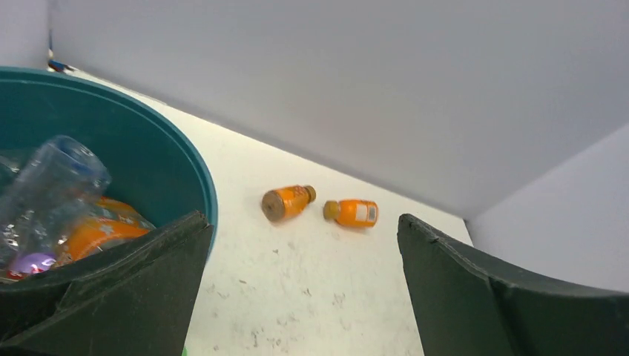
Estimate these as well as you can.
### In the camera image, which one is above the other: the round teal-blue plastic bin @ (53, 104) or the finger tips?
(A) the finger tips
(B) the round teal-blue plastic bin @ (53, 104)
B

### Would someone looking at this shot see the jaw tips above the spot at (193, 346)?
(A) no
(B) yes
B

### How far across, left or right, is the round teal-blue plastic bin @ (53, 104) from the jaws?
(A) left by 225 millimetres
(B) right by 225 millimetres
A

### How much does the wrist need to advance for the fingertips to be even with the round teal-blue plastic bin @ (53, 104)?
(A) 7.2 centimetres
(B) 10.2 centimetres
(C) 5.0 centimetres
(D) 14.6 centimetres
D

